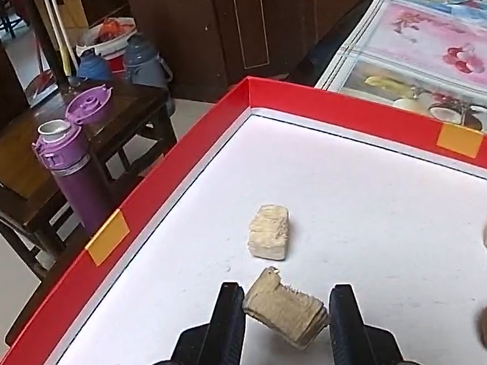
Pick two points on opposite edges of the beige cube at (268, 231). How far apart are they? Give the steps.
Actual span ≈ 1.8 cm
Opposite edges: (248, 230), (290, 234)
Span in pixels = √((290 − 248)² + (234 − 230)²) = 42 px
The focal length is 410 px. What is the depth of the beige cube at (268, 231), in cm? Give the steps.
Distance from the camera = focal length × actual span / span in pixels = 410 × 1.8 / 42 = 17.6 cm
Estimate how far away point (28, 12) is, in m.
0.812
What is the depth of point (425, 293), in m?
0.171
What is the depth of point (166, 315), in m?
0.167
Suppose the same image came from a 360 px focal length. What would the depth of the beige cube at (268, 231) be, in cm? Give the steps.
Distance from the camera = focal length × actual span / span in pixels = 360 × 1.8 / 42 = 15.4 cm
